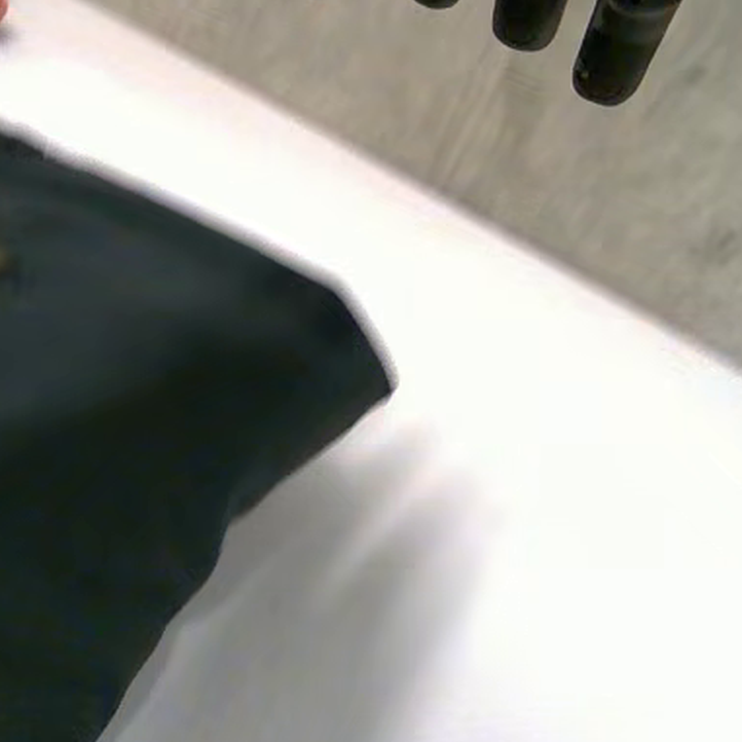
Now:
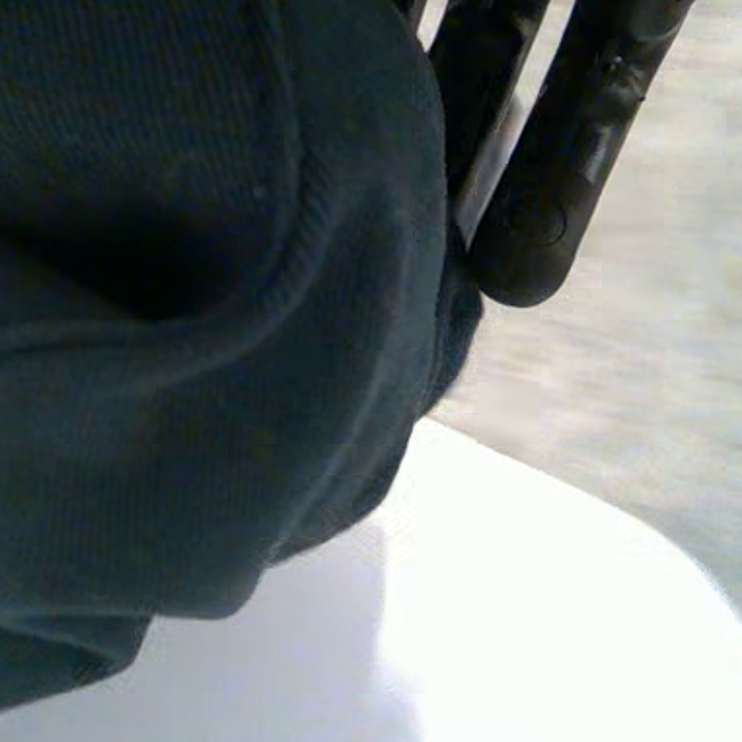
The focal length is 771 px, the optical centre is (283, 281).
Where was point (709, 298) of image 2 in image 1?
out of view
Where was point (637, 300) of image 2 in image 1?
out of view
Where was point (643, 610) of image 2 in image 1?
out of view
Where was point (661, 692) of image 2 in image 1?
out of view
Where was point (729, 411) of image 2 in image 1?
out of view
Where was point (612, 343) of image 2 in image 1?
out of view
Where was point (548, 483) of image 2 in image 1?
out of view
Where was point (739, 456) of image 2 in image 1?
out of view
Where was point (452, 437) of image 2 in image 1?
out of view
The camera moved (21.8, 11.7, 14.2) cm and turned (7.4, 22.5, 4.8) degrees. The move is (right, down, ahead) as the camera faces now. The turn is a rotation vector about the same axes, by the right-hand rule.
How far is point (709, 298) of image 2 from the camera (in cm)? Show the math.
Same point in image 1: out of view, so can't triangulate
Depth by eye ≈ 42.2 cm
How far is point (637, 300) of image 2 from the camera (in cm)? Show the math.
Same point in image 1: out of view, so can't triangulate
Depth by eye ≈ 43.0 cm
